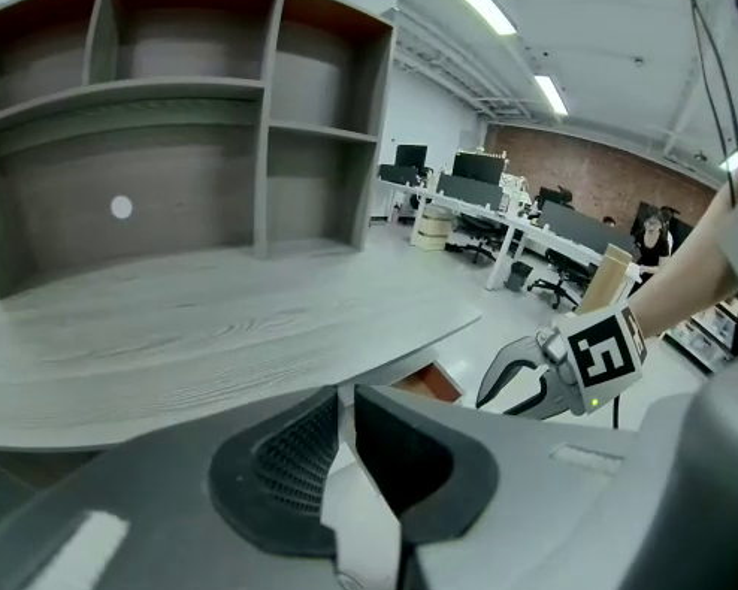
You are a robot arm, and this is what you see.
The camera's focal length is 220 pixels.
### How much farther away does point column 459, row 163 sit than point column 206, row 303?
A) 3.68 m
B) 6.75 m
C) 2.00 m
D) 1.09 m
C

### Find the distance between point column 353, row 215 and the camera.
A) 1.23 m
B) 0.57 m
B

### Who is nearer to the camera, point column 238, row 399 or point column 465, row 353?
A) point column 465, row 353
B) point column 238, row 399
B

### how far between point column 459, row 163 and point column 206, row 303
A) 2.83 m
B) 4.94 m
A

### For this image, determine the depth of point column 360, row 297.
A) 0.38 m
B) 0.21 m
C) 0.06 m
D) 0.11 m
A

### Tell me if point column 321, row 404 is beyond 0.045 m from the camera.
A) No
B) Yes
B

